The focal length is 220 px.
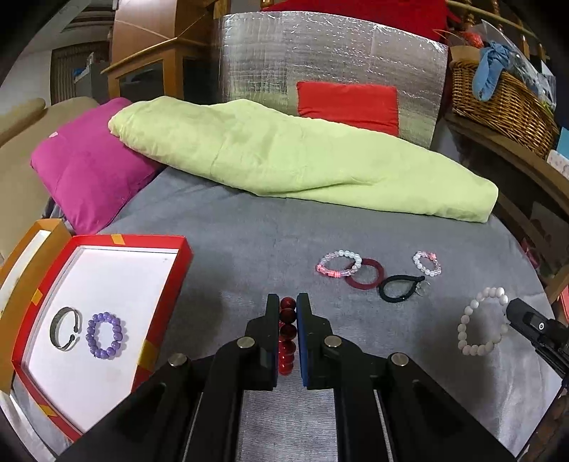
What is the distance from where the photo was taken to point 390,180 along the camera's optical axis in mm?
367

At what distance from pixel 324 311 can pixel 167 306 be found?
160 millimetres

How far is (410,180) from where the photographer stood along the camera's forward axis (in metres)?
0.36

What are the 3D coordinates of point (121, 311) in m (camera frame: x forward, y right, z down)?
(0.186, -0.183, 0.075)

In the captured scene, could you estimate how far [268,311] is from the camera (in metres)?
0.10

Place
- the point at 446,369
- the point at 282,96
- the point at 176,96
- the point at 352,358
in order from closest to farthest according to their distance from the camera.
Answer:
the point at 352,358, the point at 446,369, the point at 176,96, the point at 282,96

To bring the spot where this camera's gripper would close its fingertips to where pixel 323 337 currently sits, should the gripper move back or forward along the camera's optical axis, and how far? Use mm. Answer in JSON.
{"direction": "back", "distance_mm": 47}

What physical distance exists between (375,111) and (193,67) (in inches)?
29.62

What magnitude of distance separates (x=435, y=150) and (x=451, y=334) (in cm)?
96.9

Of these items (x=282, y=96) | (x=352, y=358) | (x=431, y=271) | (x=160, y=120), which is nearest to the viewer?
(x=352, y=358)

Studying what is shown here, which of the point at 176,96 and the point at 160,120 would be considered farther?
the point at 176,96

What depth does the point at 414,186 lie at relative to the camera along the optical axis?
353 mm

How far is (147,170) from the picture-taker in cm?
39.1

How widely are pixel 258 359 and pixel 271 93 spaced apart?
975 millimetres

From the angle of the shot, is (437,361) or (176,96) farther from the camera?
(176,96)

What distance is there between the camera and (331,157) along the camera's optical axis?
37.0cm

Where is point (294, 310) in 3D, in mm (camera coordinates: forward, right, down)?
(123, 6, 39)

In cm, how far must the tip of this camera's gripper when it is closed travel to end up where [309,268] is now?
13.3

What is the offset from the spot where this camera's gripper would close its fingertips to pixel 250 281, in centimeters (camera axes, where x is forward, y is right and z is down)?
(11.3, -3.8, 0.9)

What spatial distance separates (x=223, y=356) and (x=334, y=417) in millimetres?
135

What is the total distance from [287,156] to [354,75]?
653mm

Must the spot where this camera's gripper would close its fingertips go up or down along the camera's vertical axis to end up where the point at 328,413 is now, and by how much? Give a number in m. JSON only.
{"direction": "down", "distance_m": 0.104}

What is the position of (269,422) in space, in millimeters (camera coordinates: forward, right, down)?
(131, -12, 143)

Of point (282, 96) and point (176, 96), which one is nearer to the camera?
point (176, 96)

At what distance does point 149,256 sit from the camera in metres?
0.25

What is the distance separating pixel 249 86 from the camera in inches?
29.72

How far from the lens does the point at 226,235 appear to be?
0.982ft
